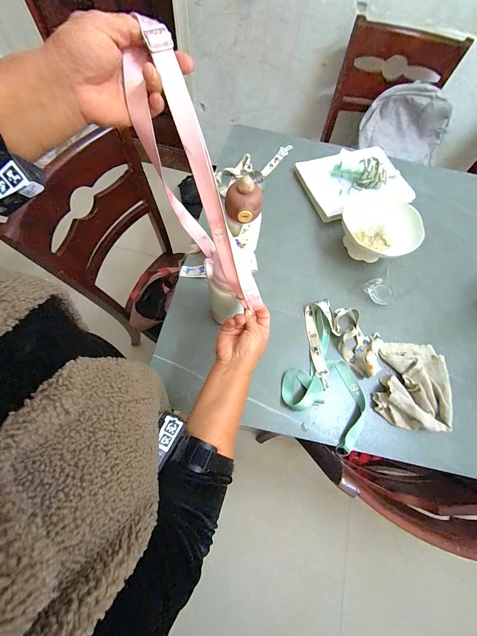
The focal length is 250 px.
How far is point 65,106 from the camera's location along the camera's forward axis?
0.26 metres

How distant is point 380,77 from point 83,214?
1.26 metres

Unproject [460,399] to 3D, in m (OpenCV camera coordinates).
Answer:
(0.485, 0.179, 0.553)

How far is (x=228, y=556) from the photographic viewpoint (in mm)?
1104

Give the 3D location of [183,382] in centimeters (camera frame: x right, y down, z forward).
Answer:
(-11.4, 13.4, 52.7)

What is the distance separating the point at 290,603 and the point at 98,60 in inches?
64.69

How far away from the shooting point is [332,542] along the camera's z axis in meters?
1.06

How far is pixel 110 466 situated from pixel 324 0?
1.59 meters

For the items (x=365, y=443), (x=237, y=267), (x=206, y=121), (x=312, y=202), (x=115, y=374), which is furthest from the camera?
(x=206, y=121)

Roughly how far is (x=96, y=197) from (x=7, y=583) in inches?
31.75

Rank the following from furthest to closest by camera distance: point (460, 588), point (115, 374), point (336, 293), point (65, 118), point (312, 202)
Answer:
point (460, 588), point (312, 202), point (336, 293), point (65, 118), point (115, 374)

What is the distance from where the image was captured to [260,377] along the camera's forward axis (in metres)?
0.55

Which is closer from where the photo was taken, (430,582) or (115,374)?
(115,374)

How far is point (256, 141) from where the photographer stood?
802 mm

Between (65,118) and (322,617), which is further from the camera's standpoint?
(322,617)

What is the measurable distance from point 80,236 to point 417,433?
0.94 metres

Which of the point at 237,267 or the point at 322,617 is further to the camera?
the point at 322,617

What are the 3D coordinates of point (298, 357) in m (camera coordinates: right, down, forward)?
(0.133, 0.088, 0.558)

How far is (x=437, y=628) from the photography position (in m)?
0.94

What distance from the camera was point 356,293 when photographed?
2.074ft

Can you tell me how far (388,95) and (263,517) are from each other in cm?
184.1

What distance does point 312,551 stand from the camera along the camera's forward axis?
1081mm

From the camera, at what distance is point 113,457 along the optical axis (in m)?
0.20
